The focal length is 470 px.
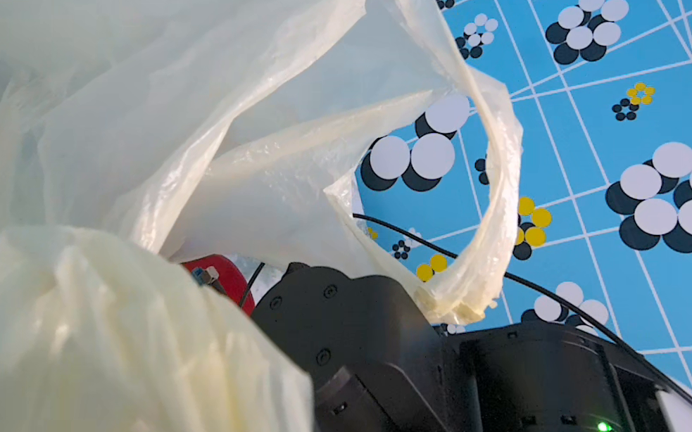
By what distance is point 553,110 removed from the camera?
0.79 m

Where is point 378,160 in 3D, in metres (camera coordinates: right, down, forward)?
(0.058, -0.104, 0.908)

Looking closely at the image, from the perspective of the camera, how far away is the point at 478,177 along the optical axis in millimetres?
832

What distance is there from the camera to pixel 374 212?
0.90 meters

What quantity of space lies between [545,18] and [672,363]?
0.50m

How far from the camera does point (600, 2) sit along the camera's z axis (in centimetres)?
76.6

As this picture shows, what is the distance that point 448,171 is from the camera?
2.800 feet

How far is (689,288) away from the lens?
2.318 ft

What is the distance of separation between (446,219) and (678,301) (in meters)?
0.32

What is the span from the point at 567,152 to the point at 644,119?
4.14 inches

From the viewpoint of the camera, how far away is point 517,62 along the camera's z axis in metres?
0.81

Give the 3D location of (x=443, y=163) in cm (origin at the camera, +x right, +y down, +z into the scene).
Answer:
(16.5, -9.1, 85.7)

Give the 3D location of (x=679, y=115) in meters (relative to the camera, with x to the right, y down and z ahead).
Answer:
(0.458, -0.136, 0.718)

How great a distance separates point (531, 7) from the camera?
0.81 meters

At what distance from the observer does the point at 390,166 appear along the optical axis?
897 mm

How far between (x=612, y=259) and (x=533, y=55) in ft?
1.04
